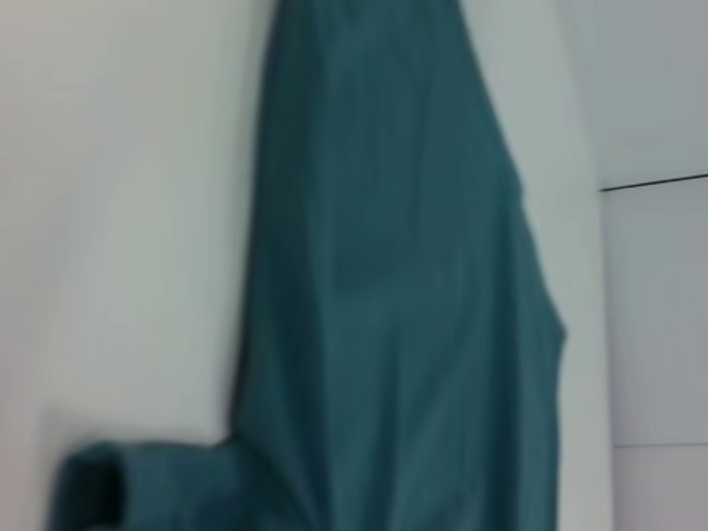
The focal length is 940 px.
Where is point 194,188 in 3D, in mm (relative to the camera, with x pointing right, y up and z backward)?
(-47, 23, -272)

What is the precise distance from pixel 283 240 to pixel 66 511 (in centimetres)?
13.5

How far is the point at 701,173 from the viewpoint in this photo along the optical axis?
1.268m

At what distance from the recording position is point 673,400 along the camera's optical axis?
1.103 m

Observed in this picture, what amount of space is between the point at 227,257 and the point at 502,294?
1.279 feet

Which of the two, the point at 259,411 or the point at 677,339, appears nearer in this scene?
the point at 259,411

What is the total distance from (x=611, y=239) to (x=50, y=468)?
1148mm

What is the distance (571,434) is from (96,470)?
27.05 inches

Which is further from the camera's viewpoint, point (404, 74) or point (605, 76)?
point (605, 76)

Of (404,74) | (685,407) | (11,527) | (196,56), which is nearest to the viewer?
(11,527)

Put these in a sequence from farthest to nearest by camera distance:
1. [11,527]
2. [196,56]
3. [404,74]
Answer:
[404,74] → [196,56] → [11,527]

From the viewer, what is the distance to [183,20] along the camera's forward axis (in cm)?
27.8

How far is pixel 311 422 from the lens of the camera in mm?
291

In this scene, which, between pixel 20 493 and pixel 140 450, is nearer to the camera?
pixel 20 493

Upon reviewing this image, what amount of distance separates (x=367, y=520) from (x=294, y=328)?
99 mm

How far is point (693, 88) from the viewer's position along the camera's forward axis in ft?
3.834

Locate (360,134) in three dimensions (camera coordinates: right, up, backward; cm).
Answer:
(0.3, 5.8, -41.8)

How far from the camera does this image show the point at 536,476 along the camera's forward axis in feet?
2.168

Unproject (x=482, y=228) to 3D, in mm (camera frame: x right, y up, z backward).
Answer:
(84, 24, -622)

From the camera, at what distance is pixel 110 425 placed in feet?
0.731

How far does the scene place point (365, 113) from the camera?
42.6 cm

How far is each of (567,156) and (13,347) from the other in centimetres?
94.2

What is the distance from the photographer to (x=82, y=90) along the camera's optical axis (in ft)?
0.741
